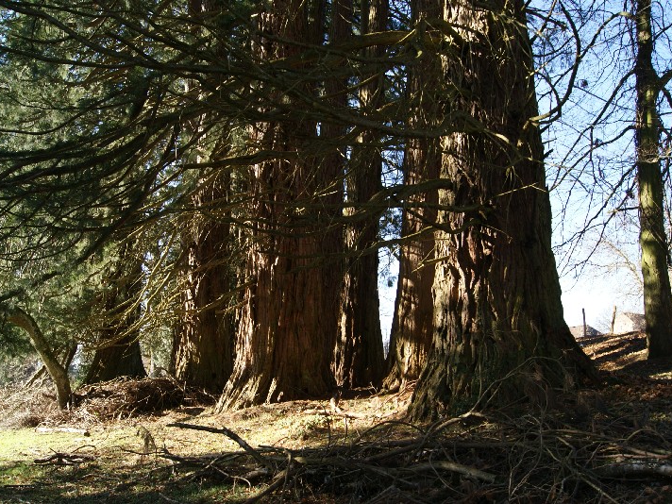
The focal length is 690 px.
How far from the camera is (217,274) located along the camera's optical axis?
11.9 m

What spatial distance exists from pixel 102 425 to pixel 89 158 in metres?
6.11

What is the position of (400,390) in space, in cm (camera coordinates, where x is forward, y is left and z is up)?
(864, -80, -172)

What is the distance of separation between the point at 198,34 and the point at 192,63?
98.9 inches

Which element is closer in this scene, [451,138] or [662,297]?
[451,138]

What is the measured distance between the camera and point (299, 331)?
971cm

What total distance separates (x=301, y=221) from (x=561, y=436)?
2.95 metres

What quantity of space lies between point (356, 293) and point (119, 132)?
5.55 metres

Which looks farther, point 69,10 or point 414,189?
point 414,189

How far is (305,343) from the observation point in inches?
384

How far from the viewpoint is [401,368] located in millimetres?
9162

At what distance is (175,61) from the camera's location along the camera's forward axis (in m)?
5.73

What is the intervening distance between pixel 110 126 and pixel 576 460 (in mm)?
4533

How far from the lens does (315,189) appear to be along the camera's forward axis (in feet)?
28.5

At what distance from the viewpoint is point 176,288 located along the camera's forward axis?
34.7ft

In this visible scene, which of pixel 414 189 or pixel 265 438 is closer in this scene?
pixel 414 189

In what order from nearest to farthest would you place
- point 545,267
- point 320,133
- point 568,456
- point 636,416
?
point 568,456, point 636,416, point 545,267, point 320,133

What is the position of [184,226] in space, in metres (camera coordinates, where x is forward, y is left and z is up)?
(9.39, 2.07, 0.35)

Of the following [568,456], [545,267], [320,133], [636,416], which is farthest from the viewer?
[320,133]

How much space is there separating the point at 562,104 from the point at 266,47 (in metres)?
4.67

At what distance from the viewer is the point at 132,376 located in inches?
543

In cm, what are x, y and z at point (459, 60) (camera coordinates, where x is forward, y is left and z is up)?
(702, -124, 193)

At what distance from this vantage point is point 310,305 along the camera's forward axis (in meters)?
9.85
